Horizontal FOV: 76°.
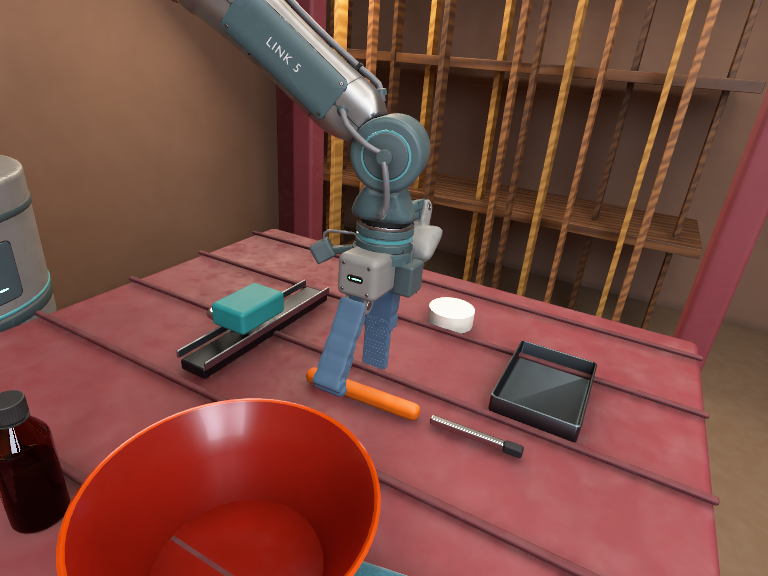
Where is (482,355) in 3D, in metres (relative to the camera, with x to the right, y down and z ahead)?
(0.149, 0.102, 0.741)

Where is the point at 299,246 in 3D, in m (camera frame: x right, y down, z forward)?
(-0.187, -0.092, 1.080)

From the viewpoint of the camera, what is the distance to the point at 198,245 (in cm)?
263.8

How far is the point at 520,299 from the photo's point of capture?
3.041ft

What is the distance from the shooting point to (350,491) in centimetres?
41.7

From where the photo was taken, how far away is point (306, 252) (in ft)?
3.48

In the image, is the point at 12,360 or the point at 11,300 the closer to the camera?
the point at 12,360

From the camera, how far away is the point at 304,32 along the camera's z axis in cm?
46.4

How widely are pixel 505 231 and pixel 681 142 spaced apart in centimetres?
98.5

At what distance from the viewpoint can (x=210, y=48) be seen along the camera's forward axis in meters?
2.37

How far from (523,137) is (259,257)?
1.31m

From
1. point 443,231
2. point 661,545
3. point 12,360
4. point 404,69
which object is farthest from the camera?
point 443,231

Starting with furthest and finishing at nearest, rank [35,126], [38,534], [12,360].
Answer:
[35,126] > [12,360] > [38,534]

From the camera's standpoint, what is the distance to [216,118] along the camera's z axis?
8.264 feet

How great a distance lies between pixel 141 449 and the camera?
0.41 m

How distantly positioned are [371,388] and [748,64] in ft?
7.78

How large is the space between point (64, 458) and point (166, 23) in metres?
2.20

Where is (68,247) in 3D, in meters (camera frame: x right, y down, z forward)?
(-1.303, -0.167, 2.020)

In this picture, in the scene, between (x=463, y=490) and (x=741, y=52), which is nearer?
(x=463, y=490)

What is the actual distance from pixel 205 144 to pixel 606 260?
218.3cm

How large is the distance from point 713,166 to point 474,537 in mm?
2415

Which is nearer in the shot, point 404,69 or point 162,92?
point 162,92

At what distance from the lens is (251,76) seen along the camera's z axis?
265.3 cm
